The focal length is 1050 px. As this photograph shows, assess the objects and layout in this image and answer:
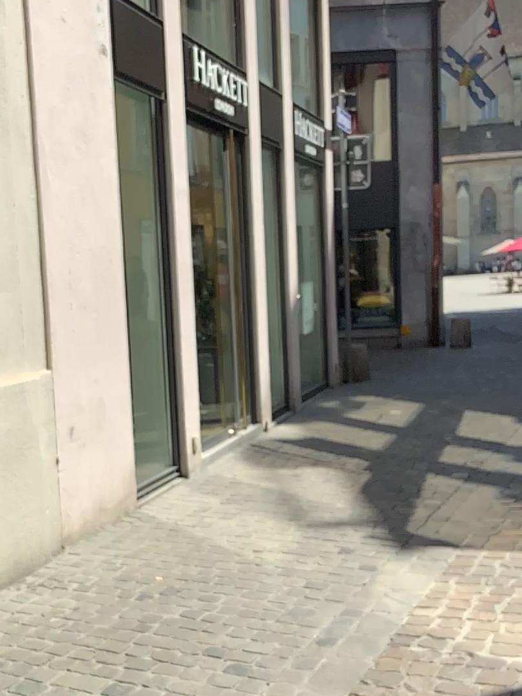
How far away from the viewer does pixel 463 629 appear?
366 centimetres

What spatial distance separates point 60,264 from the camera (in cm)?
483

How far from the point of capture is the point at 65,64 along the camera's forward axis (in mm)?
5002

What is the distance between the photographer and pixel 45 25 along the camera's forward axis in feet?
15.9

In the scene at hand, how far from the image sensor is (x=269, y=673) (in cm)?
334

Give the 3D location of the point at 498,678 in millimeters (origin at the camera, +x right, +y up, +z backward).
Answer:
(746, -1040, -3306)

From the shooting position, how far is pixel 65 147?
499 cm

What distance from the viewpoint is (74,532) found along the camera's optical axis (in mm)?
4835

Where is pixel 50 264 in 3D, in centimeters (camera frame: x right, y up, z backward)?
(-96, 38, -477)

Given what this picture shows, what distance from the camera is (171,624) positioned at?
375cm

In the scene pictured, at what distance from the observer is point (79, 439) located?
4.87 m
